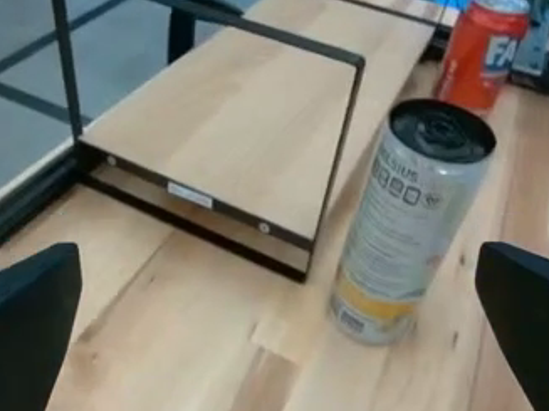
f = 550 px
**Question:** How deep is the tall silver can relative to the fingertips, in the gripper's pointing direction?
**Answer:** 6.2 inches

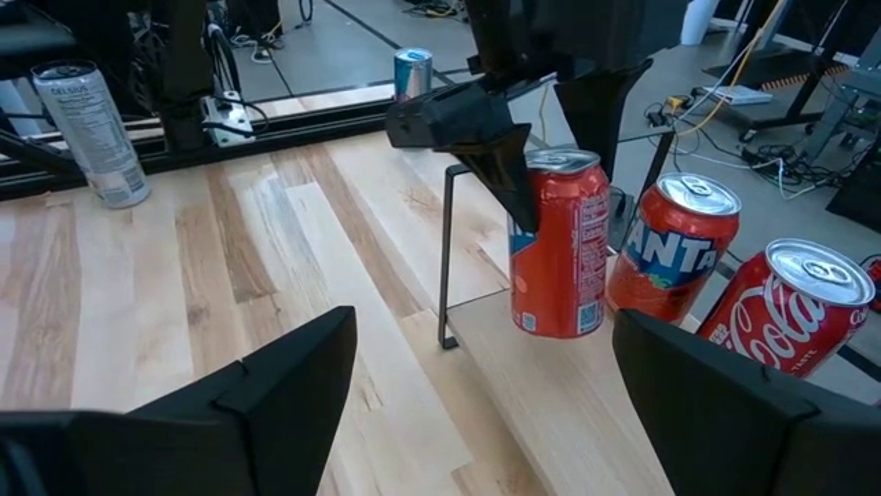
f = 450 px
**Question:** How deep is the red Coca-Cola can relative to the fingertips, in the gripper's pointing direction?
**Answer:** 5.3 inches

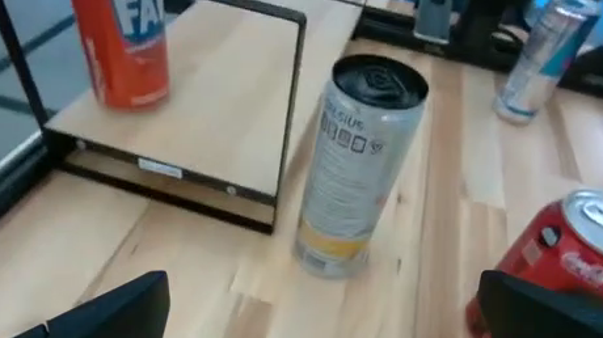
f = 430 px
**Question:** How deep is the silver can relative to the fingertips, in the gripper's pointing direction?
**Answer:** 5.6 inches

